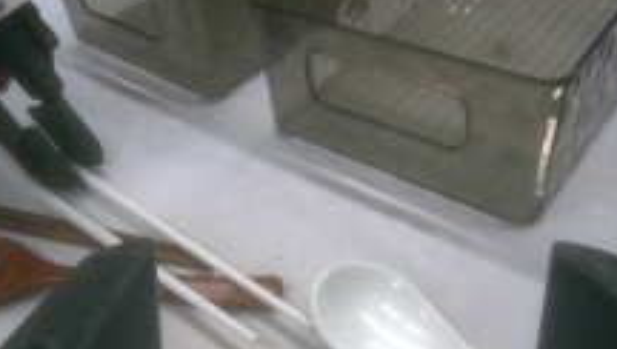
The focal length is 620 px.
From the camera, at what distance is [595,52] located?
0.25 meters

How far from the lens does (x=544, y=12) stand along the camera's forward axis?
0.41m

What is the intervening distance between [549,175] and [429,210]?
0.06m

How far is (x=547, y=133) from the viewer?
0.24 metres

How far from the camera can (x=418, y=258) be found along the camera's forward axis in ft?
0.90

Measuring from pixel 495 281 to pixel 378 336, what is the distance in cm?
6.2

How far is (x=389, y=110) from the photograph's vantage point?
0.979 ft

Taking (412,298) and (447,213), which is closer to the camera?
(412,298)

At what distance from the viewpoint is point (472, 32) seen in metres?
0.40

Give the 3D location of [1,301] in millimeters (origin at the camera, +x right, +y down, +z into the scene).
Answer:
(-142, 59, 279)

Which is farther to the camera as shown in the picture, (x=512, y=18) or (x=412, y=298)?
(x=512, y=18)

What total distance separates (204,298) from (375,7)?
0.724 ft

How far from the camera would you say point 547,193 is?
0.27 metres

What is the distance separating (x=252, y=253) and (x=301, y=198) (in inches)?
1.60

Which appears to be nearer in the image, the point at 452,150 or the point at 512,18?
the point at 452,150

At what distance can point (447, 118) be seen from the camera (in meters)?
0.28

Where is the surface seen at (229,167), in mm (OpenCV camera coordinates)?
(-42, -3, 335)
